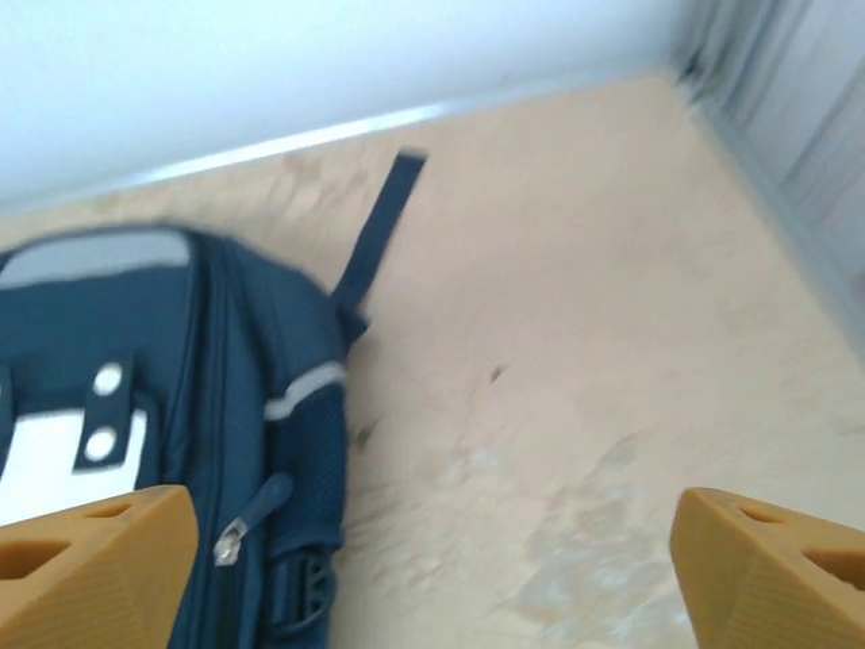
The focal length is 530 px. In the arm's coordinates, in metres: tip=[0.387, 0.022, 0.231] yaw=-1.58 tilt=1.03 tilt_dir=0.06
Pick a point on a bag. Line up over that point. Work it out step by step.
Bag: pixel (169, 354)
Going straight down, the gripper lands at: (478, 604)
Gap right in the picture ~ -0.156 m
Gap up in the picture ~ 0.112 m
Picture right, in the arm's axes = (cos(yaw), sin(yaw)) = (cos(-1.58), sin(-1.58)) = (-0.009, -1.000)
Picture up, in the arm's axes = (-sin(yaw), cos(yaw)) = (1.000, -0.009)
Move = gap right * picture right + gap up * picture up = -0.156 * (-0.009, -1.000) + 0.112 * (1.000, -0.009) = (0.113, 0.155) m
Goal = tip + move = (0.387, 0.022) + (0.113, 0.155) = (0.500, 0.177) m
Length of the move = sqrt(0.113**2 + 0.155**2) = 0.192 m
Lined up before moving (within 0.02 m)? 0.192 >= 0.02, so no
